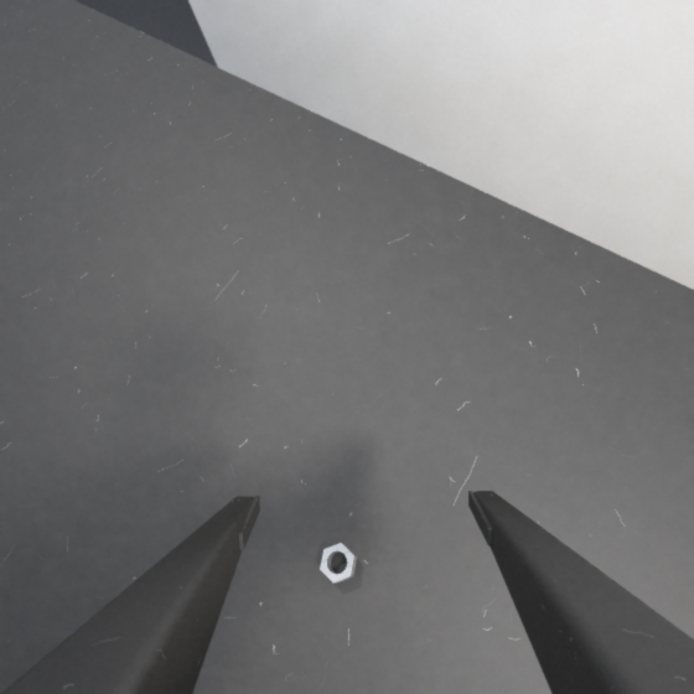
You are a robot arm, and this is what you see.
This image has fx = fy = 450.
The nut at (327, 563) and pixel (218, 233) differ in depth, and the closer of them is the nut at (327, 563).
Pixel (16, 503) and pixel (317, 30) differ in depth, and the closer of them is pixel (16, 503).
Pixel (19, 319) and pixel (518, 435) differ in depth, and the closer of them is pixel (518, 435).
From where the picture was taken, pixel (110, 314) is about 346 mm away.
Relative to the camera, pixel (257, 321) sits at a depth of 316 mm.
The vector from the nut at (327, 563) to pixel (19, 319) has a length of 314 mm.
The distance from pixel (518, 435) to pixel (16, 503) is 309 mm.
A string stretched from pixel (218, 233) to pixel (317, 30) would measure 549 mm.
